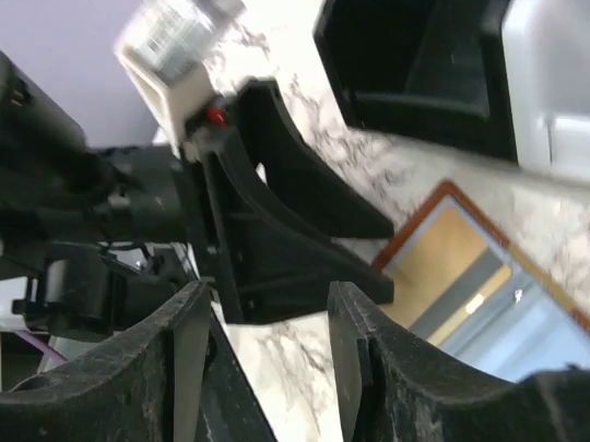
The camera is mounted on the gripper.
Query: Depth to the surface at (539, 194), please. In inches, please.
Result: 9.2 inches
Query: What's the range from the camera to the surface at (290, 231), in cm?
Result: 22.0 centimeters
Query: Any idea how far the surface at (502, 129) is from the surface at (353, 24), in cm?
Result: 11.3 centimeters
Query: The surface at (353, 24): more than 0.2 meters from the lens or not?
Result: Yes
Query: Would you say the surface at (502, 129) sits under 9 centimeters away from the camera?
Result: No
